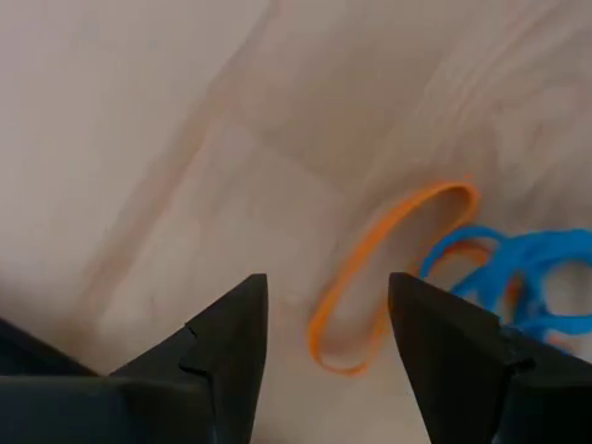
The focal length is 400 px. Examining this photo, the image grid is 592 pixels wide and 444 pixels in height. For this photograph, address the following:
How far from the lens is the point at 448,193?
0.126m

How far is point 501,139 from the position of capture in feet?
0.394

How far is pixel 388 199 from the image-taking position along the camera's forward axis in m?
0.128

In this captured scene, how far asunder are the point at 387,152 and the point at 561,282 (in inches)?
2.90

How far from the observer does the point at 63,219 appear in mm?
137

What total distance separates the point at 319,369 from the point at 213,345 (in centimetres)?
9.4

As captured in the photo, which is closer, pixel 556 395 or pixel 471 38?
pixel 556 395

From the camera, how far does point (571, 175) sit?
0.401 ft

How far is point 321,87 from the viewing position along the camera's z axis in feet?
0.389

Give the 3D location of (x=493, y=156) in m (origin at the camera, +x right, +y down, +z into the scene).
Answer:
(0.060, -0.020, 0.122)

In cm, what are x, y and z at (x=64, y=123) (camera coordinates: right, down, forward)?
(-7.4, -3.2, 12.7)

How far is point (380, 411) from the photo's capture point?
154 millimetres

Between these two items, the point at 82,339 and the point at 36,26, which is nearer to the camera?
the point at 36,26

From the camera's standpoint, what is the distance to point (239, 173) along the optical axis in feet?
0.421

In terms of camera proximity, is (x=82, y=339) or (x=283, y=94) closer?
(x=283, y=94)

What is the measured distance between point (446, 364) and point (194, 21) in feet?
0.360
